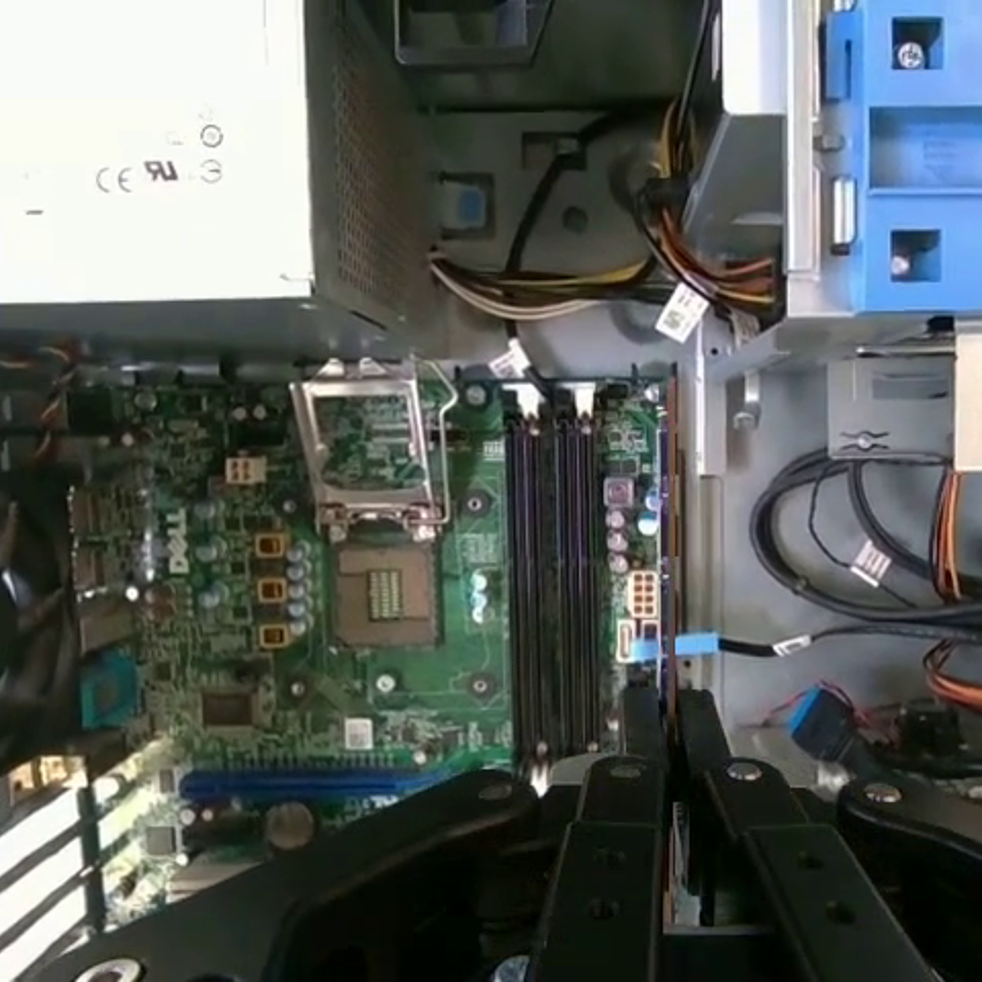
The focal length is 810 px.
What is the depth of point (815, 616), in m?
0.34
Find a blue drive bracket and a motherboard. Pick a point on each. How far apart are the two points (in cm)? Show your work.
Blue drive bracket: pixel (933, 82), depth ~ 16.6 cm
Motherboard: pixel (326, 663), depth ~ 33.0 cm
Offset in the image plane ~ 23.9 cm
Depth offset = 33.0 - 16.6 = 16.4 cm
Straight-line distance = sqrt(offset in the image plane**2 + depth offset**2) = sqrt(23.9**2 + 16.4**2) = 29.0 cm
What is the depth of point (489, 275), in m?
0.31
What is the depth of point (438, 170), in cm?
32.2
